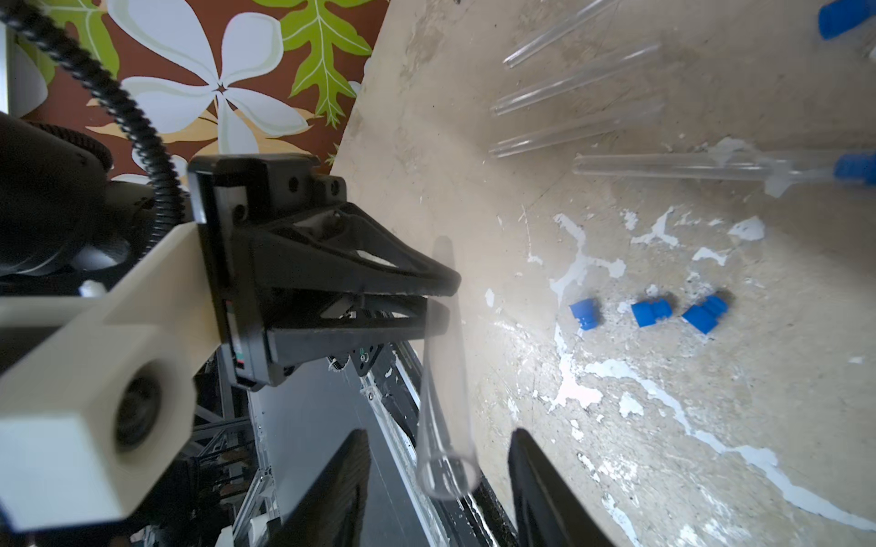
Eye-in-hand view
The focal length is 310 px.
| the test tube at (573, 19) z distance from camera | 27.3 cm |
| forward fingertip travel left to the blue stopper at (582, 308) | 13.8 cm |
| gripper-frame in-plane TCP move to the test tube at (573, 19) | 11.9 cm to the right, 15.4 cm up |
| the blue stopper at (582, 308) left-right offset from the gripper axis | 11.1 cm to the right |
